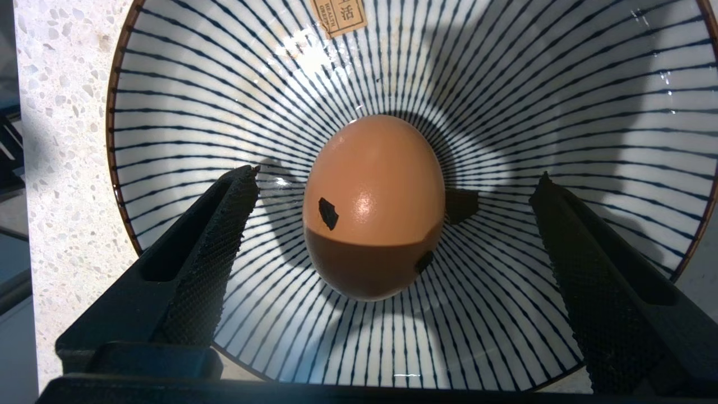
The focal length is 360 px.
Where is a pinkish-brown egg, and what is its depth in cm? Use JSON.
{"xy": [375, 208], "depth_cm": 8.9}
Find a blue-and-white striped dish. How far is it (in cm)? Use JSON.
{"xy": [504, 73], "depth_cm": 11.3}
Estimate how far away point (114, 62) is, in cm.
9.8
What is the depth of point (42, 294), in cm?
17.9
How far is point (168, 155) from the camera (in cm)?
12.1
